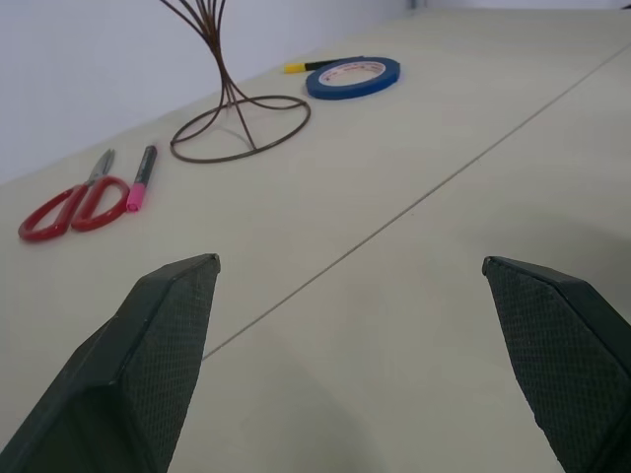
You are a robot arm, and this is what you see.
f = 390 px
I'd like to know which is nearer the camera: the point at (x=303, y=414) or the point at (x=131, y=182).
The point at (x=303, y=414)
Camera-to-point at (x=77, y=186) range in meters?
0.388 m
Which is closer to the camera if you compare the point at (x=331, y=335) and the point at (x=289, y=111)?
The point at (x=331, y=335)
